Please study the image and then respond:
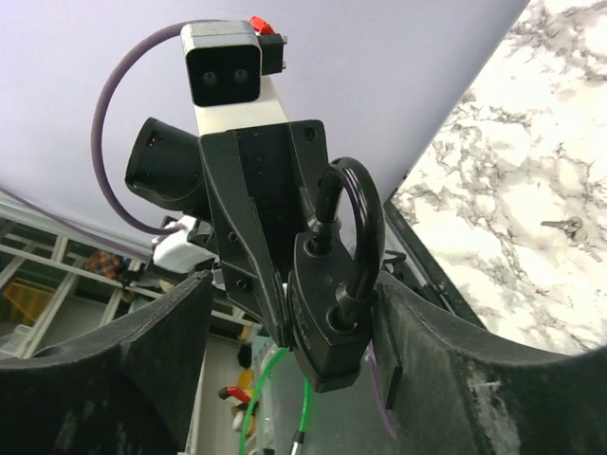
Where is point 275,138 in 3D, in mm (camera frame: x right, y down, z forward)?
(-19, -56, 227)

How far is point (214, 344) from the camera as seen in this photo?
299.7 centimetres

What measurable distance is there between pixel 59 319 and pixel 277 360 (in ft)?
6.914

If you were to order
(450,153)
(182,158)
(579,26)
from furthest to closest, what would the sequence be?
(450,153) > (579,26) > (182,158)

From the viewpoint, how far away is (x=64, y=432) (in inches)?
2.42

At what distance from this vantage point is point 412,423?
93 millimetres

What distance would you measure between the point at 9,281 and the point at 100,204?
2223 millimetres

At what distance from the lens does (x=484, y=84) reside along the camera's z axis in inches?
24.15

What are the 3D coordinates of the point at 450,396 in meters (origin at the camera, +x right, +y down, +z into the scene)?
(0.026, 0.030, 0.067)

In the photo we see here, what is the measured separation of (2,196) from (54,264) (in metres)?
2.040

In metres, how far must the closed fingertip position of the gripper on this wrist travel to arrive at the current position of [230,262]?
0.079

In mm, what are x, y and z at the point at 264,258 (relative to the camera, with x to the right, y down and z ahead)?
(-20, 14, 181)

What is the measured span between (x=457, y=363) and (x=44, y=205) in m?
0.818

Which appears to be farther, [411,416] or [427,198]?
[427,198]

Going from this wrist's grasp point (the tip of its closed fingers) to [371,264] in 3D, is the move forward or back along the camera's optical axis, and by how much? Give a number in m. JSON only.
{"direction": "back", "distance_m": 0.036}

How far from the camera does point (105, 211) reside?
2.348 feet

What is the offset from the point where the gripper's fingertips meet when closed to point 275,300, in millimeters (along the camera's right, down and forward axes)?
(-8, 12, 18)

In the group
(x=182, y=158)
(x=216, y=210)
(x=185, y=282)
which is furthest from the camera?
(x=182, y=158)

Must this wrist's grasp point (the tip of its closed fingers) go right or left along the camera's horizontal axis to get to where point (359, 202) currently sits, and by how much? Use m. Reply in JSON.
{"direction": "right", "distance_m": 0.021}

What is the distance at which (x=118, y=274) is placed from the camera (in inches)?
94.49

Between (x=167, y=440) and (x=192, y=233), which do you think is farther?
(x=192, y=233)

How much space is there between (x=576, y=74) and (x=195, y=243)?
507 millimetres

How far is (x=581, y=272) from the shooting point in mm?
373

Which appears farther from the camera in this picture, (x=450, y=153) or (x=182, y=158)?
(x=450, y=153)

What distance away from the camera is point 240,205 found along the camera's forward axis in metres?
0.198

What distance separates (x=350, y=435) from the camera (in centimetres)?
58.8

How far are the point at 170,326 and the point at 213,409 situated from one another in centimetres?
268.6
